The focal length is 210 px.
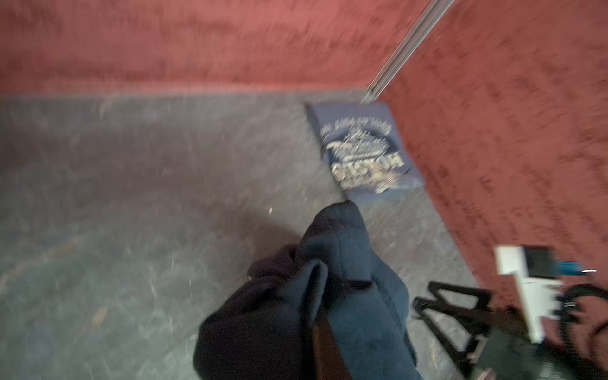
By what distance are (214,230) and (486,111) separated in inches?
25.96

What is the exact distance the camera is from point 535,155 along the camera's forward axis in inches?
17.76

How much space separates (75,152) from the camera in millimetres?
342

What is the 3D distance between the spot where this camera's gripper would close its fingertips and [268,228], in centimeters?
31.6

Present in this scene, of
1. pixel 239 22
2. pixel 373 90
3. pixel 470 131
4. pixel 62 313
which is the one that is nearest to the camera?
pixel 62 313

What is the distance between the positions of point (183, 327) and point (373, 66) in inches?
30.00

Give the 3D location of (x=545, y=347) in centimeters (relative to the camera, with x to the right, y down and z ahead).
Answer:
(24.4, 14.8, 21.3)

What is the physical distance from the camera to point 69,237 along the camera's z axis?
0.299 m

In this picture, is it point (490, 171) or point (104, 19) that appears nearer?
point (104, 19)

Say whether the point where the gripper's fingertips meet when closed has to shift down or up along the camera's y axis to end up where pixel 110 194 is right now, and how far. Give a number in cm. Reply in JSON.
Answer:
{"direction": "up", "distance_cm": 4.2}

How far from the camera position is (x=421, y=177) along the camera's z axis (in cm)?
55.4

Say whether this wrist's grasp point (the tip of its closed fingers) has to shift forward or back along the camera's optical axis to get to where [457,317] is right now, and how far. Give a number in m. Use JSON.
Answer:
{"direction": "forward", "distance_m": 0.156}

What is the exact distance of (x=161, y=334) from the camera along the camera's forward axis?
292 mm

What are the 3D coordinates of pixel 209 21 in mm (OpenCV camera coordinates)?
(-164, -277, 379)

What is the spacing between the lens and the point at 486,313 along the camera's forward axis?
0.746 ft

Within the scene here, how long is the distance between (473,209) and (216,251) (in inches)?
25.74

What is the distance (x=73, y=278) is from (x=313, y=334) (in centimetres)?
37.9

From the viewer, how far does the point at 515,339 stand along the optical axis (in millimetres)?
215

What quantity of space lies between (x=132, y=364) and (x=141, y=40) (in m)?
0.458

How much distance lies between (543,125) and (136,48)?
78.8cm

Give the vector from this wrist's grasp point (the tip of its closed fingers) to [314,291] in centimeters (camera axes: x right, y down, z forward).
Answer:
(0.6, -1.1, -0.6)

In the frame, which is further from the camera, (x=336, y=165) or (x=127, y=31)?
(x=336, y=165)

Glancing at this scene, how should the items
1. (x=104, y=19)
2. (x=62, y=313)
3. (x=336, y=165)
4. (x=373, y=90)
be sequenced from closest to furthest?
(x=62, y=313) < (x=104, y=19) < (x=336, y=165) < (x=373, y=90)

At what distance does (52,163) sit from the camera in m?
0.325

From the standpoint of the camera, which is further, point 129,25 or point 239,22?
point 239,22

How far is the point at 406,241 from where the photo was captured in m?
0.507

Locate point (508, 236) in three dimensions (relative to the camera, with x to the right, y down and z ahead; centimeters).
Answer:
(50.9, 11.0, 52.5)
